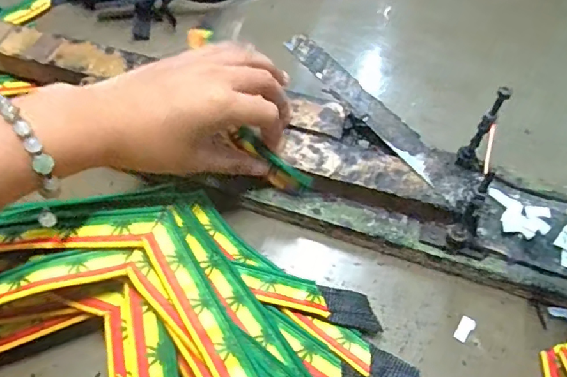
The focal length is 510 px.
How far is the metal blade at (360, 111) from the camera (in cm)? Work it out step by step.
Edge pixels: (284, 45), (432, 182)
True size: about 16.6 cm
Size in the image = sqrt((432 - 284)^2 + (182 - 45)^2) = 202 px
Distance from the camera = focal length * true size / size in the image = 510 * 16.6 / 202 = 41.9 cm
